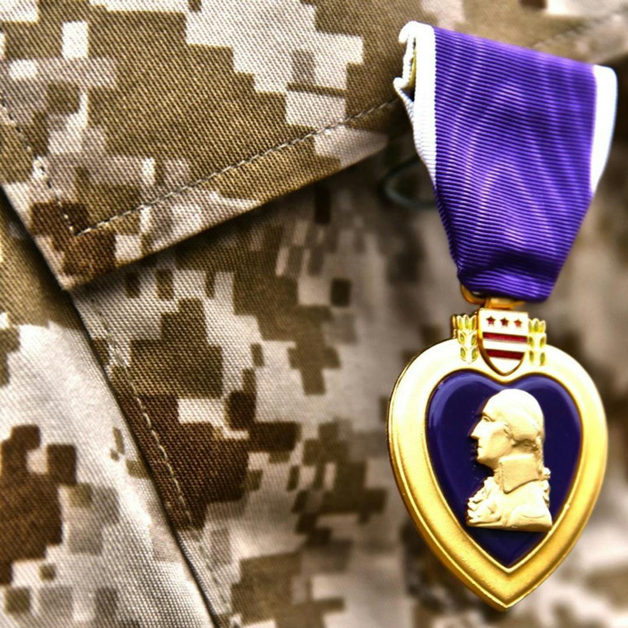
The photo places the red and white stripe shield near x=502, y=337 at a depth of 191 mm.
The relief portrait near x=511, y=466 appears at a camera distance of 186 mm.
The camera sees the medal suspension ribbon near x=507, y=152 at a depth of 195 mm.
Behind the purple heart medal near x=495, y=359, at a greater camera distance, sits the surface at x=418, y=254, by 33 mm.
